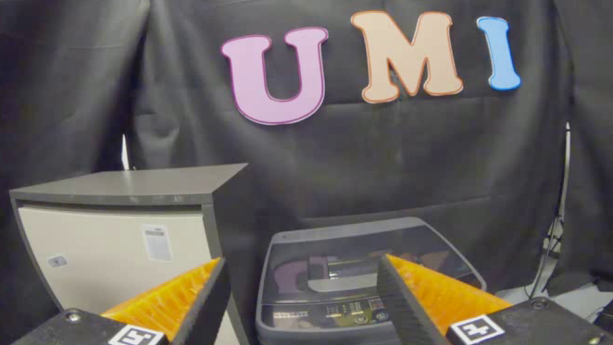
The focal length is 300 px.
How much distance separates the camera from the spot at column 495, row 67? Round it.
32 inches, roughly.
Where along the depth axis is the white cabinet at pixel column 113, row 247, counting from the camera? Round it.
Around 14 inches.
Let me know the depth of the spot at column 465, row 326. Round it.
Maybe 3 inches.
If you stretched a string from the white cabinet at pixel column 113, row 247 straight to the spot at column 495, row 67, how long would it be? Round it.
approx 45 inches
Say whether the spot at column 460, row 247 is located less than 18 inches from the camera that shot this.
No.
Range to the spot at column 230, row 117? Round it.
Roughly 33 inches.
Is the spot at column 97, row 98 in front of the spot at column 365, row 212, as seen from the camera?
Yes.
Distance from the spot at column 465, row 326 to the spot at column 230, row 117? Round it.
I get 33 inches.
